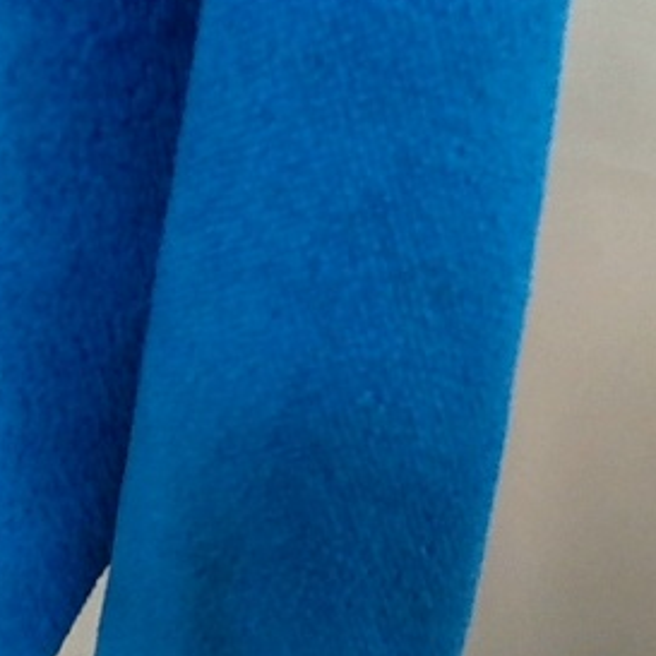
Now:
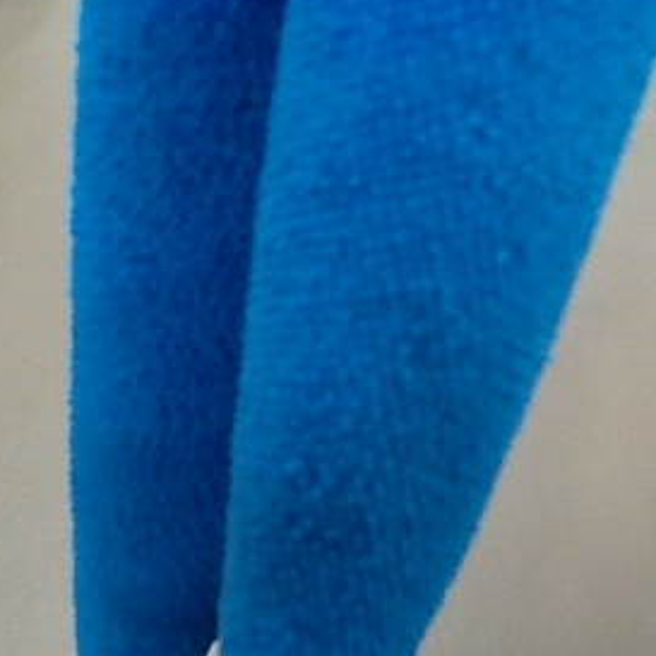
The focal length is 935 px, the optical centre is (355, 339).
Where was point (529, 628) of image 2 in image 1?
hidden
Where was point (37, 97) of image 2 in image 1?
out of view
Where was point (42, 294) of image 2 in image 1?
out of view
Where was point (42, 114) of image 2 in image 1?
out of view
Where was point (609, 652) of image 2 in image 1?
out of view
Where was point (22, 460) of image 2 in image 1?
out of view
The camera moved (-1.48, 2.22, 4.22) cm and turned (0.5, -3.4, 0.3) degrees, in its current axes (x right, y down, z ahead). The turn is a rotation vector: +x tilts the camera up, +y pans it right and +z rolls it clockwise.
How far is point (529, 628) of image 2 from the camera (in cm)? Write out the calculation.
Match in image 1: hidden, so can't triangulate
Depth by eye ≈ 34.1 cm
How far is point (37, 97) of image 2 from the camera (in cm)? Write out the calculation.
Match in image 1: out of view, so can't triangulate
Depth by eye ≈ 63.9 cm
